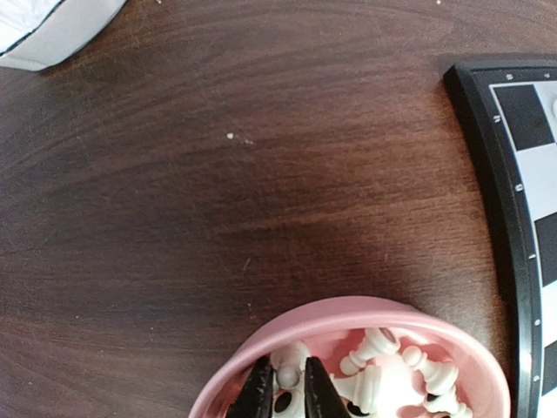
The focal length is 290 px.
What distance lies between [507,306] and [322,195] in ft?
0.357

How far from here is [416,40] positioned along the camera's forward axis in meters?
0.123

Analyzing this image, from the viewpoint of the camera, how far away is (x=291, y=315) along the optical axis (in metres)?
0.106

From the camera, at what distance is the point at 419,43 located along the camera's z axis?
12.3 centimetres

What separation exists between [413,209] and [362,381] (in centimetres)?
7.5

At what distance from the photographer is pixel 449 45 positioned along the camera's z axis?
121 mm

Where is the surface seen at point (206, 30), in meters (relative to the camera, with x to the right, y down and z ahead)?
(-0.043, -0.101, 0.132)

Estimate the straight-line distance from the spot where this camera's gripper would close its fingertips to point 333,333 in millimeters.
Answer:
25

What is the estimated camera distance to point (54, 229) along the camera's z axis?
13.3 centimetres

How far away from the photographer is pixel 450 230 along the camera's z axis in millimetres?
117

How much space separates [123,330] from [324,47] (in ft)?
0.571

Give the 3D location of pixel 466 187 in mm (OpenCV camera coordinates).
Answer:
(83, -14, 118)

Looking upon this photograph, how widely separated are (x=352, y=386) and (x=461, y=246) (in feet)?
0.253

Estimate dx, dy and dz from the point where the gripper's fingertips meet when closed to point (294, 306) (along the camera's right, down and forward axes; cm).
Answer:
(0.3, -1.5, 2.8)

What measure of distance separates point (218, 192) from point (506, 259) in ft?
0.436

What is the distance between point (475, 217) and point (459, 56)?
0.086m

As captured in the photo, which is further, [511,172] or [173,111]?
[173,111]

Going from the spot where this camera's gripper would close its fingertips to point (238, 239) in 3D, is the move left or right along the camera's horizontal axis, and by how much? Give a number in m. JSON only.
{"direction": "left", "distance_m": 0.022}

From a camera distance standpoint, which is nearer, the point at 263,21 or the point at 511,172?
the point at 511,172

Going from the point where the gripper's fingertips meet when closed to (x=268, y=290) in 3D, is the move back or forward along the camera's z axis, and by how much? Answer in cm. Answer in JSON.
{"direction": "forward", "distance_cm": 2.9}

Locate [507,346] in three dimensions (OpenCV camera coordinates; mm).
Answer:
(114, 66, 110)

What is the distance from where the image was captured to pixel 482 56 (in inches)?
4.71

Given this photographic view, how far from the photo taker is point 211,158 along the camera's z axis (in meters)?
0.127

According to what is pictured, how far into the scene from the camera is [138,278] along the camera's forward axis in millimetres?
127
